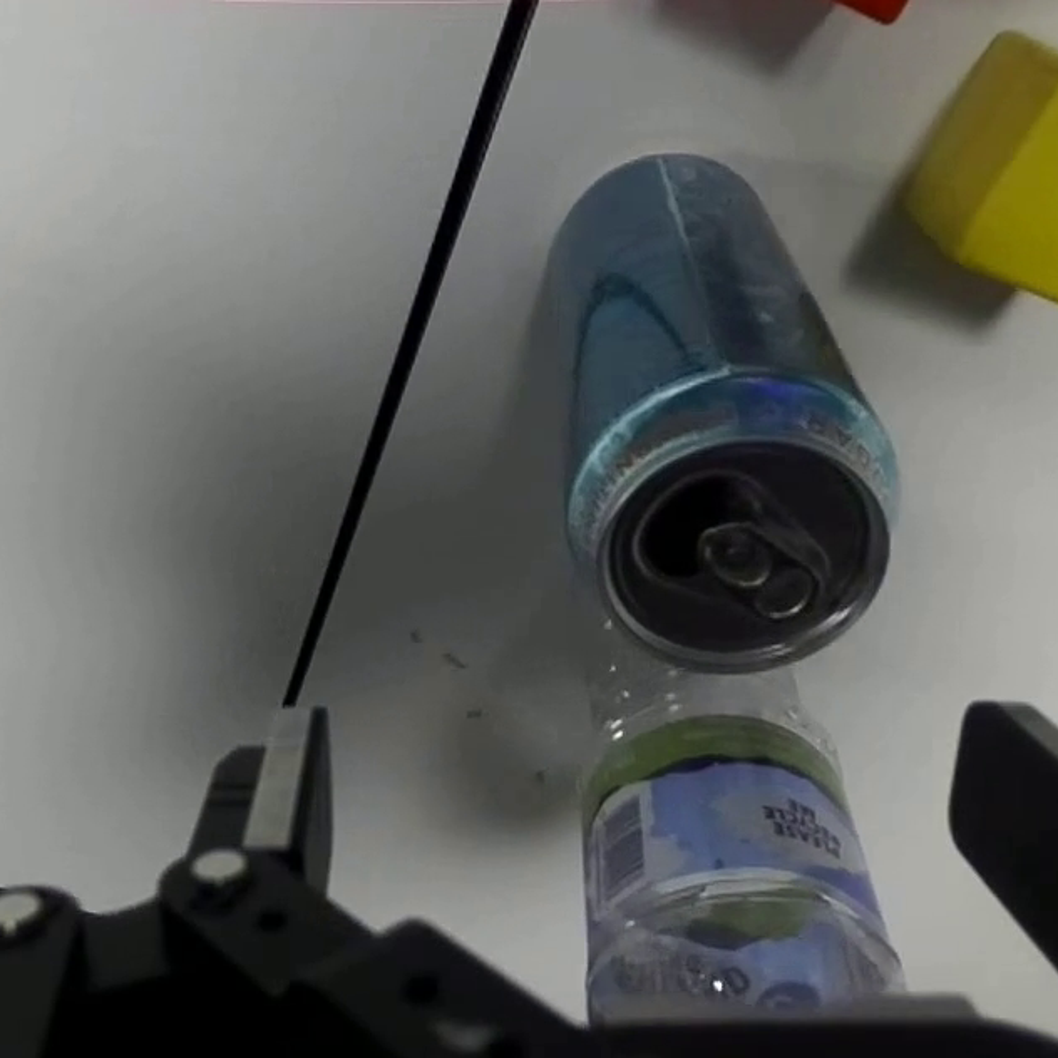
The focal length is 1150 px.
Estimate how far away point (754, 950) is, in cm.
25.6
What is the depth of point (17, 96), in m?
0.34
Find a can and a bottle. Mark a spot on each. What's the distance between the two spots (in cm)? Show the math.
Can: at (732, 471), depth ≈ 21.1 cm
Bottle: at (732, 901), depth ≈ 25.8 cm
Difference across the image ≈ 9.3 cm
Depth difference = 25.8 - 21.1 = 4.7 cm
Distance = sqrt(difference across the image^2 + depth difference^2) = sqrt(9.3^2 + 4.7^2) = 10.4 cm
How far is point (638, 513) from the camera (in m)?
0.22
